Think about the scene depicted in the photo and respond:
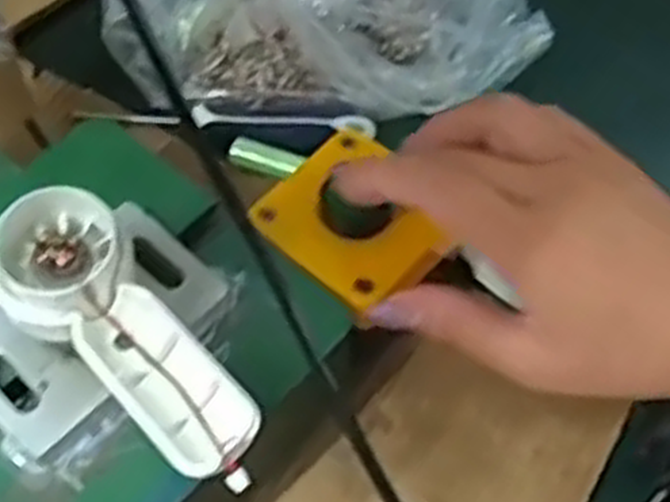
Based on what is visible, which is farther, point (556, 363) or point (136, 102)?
point (136, 102)

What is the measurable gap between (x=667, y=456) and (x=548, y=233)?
105 mm

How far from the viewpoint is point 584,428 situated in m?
0.418

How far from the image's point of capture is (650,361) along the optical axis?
354 millimetres

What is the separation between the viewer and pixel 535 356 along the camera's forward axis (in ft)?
1.187

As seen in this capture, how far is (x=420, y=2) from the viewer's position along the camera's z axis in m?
0.526

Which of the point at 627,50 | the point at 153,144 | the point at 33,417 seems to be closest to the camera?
the point at 33,417

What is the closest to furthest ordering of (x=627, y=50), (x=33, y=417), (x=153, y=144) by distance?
(x=33, y=417) < (x=153, y=144) < (x=627, y=50)

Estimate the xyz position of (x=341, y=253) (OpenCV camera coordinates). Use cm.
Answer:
(0.2, 0.1, 40.2)

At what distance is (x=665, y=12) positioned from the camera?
571 millimetres

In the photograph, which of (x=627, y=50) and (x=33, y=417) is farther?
(x=627, y=50)

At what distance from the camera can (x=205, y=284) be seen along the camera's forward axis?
1.251ft

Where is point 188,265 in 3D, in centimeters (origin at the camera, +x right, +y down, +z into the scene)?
(-5.7, 0.6, 38.4)

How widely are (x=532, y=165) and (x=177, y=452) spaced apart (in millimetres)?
160

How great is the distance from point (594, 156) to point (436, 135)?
0.057 m

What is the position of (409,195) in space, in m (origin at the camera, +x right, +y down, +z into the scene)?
(0.026, -0.020, 0.359)

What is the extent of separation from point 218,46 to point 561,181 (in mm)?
218

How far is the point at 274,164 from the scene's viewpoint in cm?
48.5

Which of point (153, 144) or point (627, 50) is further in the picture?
point (627, 50)

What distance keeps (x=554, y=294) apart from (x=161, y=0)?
27.8 centimetres

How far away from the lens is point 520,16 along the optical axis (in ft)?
1.645

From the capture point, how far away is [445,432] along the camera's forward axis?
422mm

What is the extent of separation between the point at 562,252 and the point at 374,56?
0.201 meters
